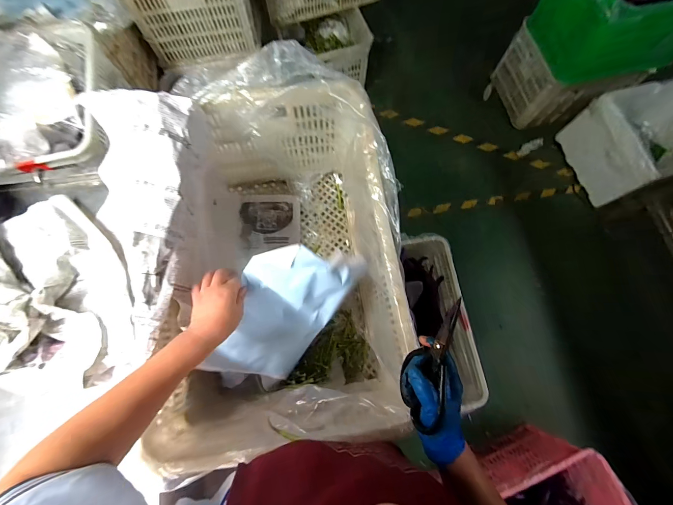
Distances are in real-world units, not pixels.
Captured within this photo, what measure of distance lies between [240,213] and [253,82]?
0.371 metres

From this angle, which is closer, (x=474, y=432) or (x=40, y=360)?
(x=40, y=360)

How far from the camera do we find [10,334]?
0.472 metres

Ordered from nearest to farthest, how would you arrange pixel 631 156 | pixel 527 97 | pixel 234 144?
pixel 234 144 < pixel 631 156 < pixel 527 97

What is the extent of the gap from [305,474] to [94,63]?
1.079 m

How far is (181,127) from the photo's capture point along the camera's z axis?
1.648 feet

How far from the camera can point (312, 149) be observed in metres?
0.733

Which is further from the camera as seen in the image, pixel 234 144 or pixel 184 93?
pixel 234 144

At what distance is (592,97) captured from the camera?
163.3 centimetres

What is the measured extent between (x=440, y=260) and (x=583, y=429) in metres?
1.012

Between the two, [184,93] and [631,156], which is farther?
[631,156]

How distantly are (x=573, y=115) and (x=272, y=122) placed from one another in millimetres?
1982

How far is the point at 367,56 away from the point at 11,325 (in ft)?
5.360

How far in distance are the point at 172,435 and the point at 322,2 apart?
5.711 ft

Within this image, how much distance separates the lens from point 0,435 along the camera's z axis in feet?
1.622

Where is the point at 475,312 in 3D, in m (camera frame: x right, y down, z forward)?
(0.738, 0.320, 1.560)

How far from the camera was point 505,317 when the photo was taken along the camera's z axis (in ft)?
4.538

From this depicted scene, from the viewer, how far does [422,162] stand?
1.829 meters

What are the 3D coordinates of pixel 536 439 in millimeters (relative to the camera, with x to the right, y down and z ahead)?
(697, 649, 1023)

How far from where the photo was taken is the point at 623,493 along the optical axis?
0.816 meters

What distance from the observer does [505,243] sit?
4.703ft

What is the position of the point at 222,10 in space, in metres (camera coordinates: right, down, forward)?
(-0.406, -0.861, 1.046)

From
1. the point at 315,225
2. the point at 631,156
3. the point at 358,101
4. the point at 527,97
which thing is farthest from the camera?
the point at 527,97
